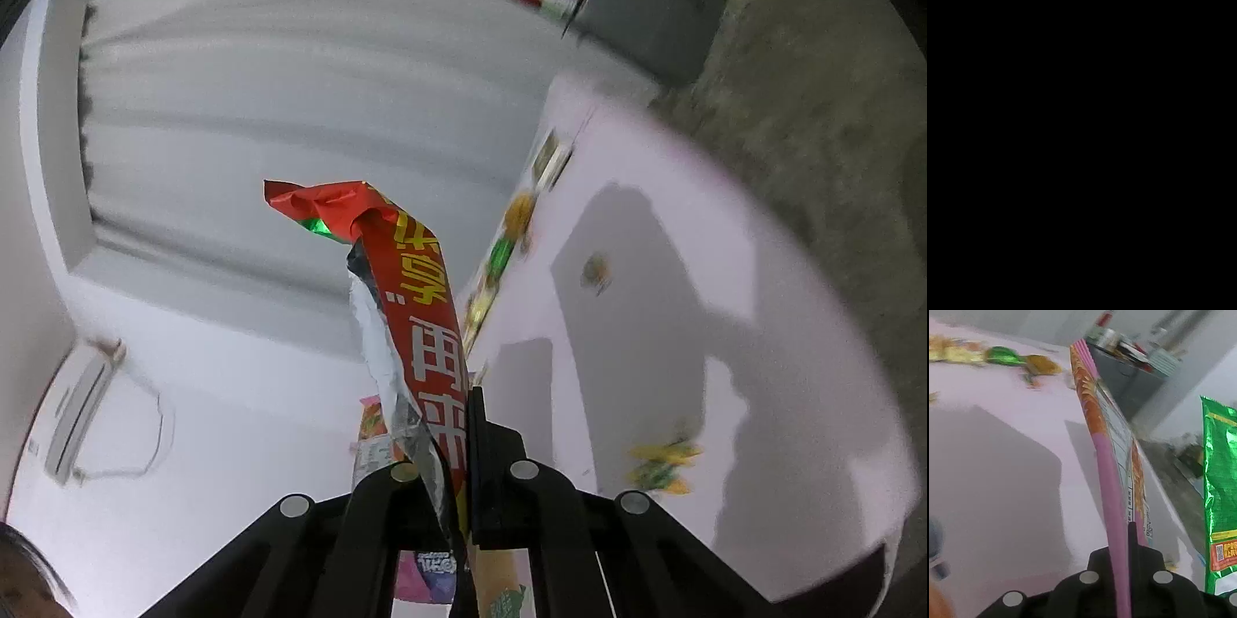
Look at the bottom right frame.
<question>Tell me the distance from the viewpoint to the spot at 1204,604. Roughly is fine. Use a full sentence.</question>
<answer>The distance between the lens and the spot at 1204,604 is 6 cm.</answer>
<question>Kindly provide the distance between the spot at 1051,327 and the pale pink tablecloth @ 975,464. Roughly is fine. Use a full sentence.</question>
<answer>The distance of the spot at 1051,327 from the pale pink tablecloth @ 975,464 is about 103 cm.</answer>
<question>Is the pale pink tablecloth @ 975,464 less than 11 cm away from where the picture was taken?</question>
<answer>no</answer>
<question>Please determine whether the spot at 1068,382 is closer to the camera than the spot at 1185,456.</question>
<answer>yes</answer>
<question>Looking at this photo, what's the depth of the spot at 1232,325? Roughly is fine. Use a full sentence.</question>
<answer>In camera coordinates, the spot at 1232,325 has a depth of 112 cm.</answer>
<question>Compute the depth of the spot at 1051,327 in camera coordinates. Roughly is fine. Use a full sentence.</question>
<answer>The spot at 1051,327 lies at roughly 106 cm from the camera.</answer>
